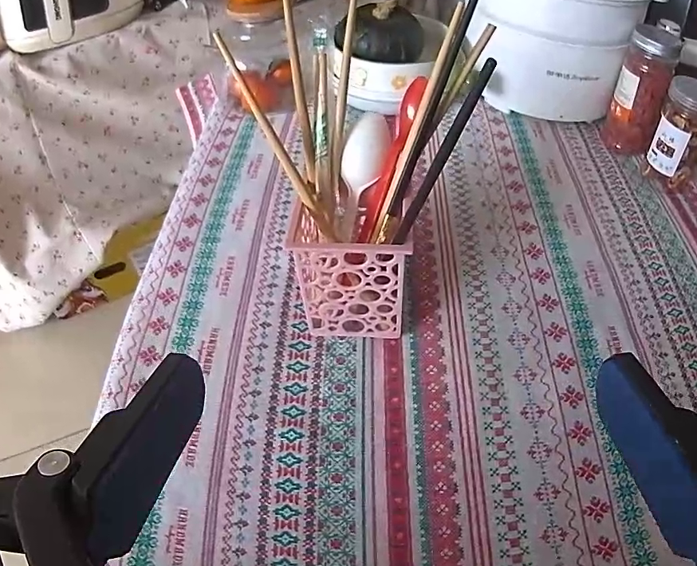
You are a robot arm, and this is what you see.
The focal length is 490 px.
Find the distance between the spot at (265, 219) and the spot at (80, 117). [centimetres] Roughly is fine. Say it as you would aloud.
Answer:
forty centimetres
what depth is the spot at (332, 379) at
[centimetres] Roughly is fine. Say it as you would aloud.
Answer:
thirty-five centimetres
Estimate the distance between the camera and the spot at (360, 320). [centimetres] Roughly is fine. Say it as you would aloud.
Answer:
thirty-five centimetres
